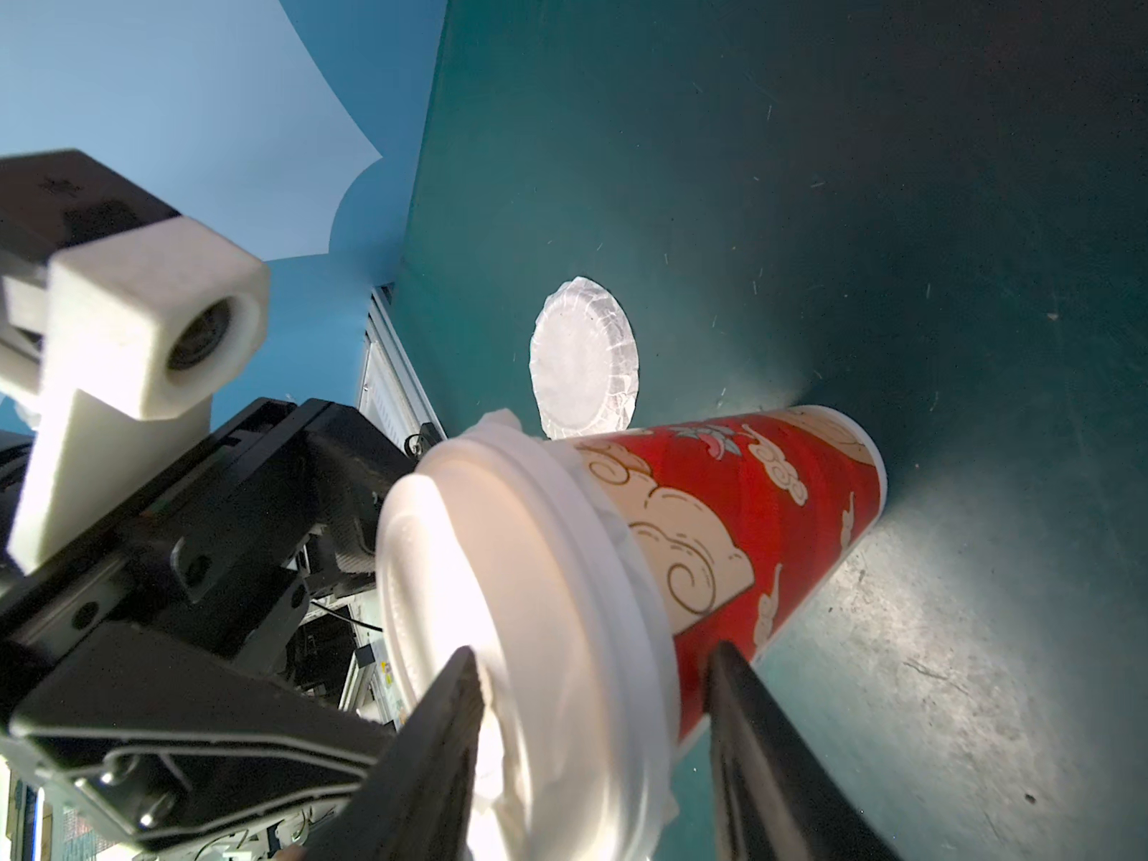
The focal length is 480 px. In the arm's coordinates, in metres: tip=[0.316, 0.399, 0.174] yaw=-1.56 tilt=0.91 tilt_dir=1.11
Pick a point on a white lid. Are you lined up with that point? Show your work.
White lid: pixel (585, 356)
Where the gripper would land if it went straight down: (858, 522)
Offset right in the picture ~ -0.178 m
Offset up in the picture ~ 0.058 m
Picture right, in the arm's axes = (cos(yaw), sin(yaw)) = (cos(-1.56), sin(-1.56)) = (0.011, -1.000)
Picture up, in the arm's axes = (-sin(yaw), cos(yaw)) = (1.000, 0.011)
Move = offset right * picture right + offset up * picture up = -0.178 * (0.011, -1.000) + 0.058 * (1.000, 0.011) = (0.056, 0.179) m
New position = tip + move = (0.316, 0.399) + (0.056, 0.179) = (0.372, 0.578) m
Length of the move = sqrt(0.056**2 + 0.179**2) = 0.188 m
Lined up (within 0.02 m)? 0.188 >= 0.02, so no
